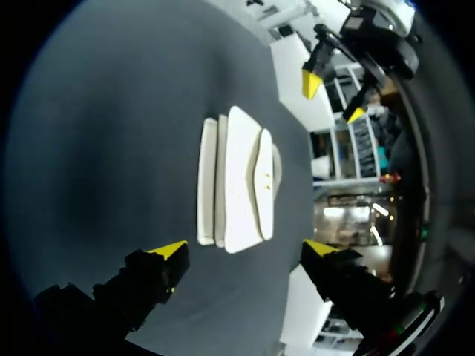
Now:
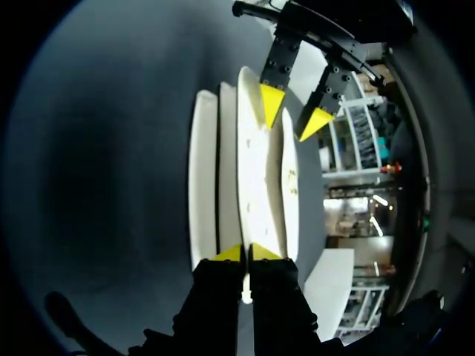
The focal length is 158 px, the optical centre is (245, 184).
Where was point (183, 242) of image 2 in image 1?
[194, 213]
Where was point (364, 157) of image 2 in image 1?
[363, 166]
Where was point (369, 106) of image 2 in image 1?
[370, 116]
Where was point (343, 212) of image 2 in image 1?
[344, 221]
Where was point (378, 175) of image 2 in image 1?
[379, 184]
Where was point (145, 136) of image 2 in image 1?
[175, 148]
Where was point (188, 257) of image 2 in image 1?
[196, 224]
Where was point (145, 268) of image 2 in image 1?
[169, 226]
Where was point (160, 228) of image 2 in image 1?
[181, 202]
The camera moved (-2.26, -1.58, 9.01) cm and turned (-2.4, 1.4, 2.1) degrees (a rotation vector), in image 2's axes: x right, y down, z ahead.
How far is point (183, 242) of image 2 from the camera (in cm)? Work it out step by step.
In image 1: (194, 213)
Lens distortion: too large to triangulate
Estimated depth ≈ 12.5 cm
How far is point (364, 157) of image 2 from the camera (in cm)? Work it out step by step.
In image 1: (363, 166)
Lens distortion: too large to triangulate
Estimated depth ≈ 191.5 cm
